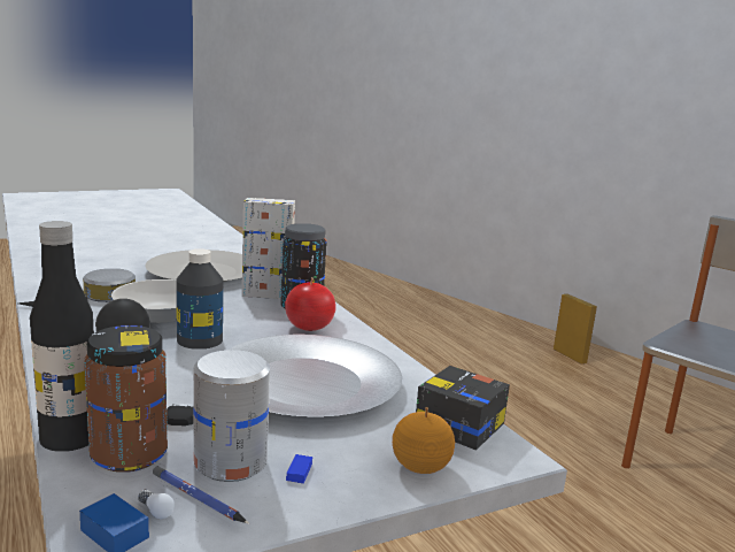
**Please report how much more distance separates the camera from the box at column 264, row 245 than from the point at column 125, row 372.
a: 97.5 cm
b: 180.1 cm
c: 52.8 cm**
c

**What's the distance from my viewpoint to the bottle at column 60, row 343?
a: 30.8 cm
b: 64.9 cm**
b

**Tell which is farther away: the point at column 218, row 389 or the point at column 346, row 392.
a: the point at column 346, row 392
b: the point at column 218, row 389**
a

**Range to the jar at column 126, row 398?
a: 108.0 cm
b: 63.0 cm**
b

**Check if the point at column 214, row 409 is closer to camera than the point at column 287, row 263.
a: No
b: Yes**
b

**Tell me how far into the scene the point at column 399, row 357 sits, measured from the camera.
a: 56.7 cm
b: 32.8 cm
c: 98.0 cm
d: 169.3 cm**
c

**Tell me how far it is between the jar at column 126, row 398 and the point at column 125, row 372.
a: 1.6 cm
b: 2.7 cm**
b

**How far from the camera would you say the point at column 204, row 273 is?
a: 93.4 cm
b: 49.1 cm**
a

